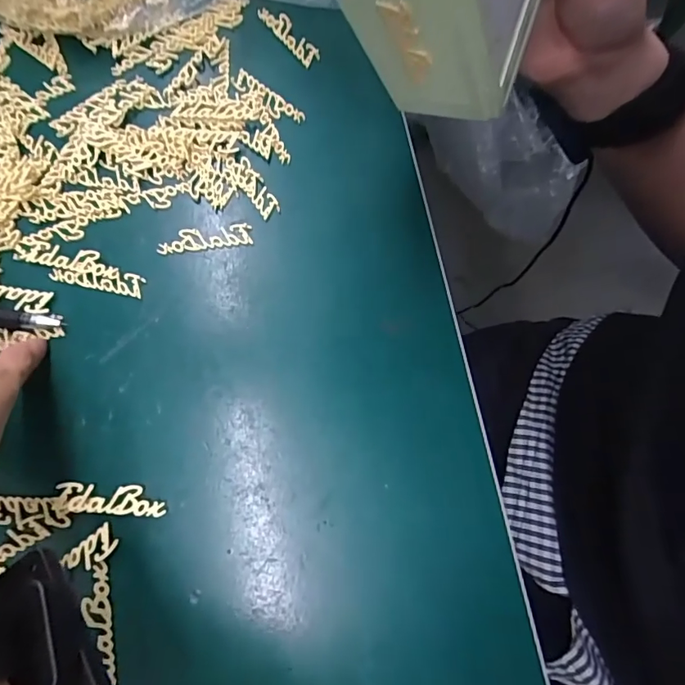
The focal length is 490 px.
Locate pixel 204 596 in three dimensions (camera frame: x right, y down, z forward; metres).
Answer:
(-0.070, 0.123, 0.254)

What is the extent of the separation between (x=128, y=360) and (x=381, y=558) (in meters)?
0.168

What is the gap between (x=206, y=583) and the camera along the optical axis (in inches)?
10.03

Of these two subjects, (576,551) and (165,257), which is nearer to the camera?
(165,257)

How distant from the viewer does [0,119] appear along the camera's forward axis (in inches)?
10.92

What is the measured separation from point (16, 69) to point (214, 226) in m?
0.177

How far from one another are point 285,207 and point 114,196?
0.104 meters

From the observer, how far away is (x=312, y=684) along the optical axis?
0.253 m

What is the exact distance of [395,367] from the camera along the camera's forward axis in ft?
0.922

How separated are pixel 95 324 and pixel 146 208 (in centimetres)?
7.5

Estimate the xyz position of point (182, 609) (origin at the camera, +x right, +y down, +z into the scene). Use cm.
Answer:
(-8.0, 12.9, 25.2)

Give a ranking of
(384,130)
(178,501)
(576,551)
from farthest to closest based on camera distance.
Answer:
(576,551) → (384,130) → (178,501)

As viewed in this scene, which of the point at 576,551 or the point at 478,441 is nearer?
the point at 478,441

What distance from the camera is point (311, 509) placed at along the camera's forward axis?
0.264m

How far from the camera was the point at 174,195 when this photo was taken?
0.281m

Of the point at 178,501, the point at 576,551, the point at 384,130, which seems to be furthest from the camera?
the point at 576,551

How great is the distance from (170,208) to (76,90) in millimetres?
109

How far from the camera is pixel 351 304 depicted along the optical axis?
0.282 meters

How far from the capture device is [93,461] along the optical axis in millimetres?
257

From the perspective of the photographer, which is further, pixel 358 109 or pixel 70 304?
pixel 358 109

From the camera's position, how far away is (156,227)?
277 millimetres

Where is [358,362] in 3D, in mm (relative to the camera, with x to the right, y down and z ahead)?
(8, 9, 280)

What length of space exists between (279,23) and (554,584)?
41.0 cm
